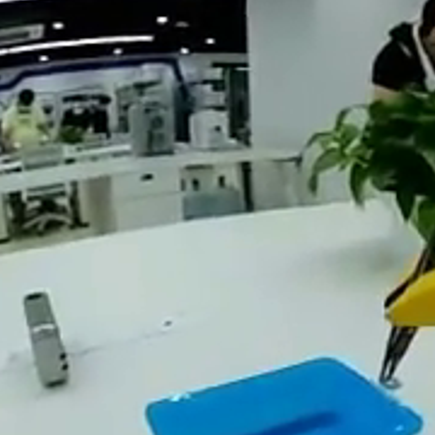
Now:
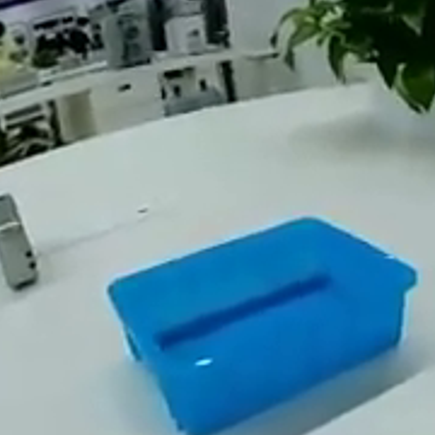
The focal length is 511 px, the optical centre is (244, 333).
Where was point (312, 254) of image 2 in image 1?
[330, 393]
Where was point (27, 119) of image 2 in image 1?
[48, 194]
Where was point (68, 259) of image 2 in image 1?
[98, 363]
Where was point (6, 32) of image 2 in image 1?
[35, 101]
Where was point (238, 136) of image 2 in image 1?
[258, 253]
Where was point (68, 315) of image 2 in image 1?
[98, 421]
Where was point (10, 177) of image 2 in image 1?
[39, 265]
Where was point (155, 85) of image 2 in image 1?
[176, 178]
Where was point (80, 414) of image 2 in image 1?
out of view
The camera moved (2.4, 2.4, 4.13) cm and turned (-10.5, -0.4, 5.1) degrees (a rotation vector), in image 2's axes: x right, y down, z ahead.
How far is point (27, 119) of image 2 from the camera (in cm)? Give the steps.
In image 1: (48, 194)
Lens distortion: too large to triangulate
Depth ≈ 404.6 cm
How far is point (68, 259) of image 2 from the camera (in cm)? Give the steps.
In image 1: (98, 363)
Lens distortion: too large to triangulate
Depth ≈ 50.0 cm
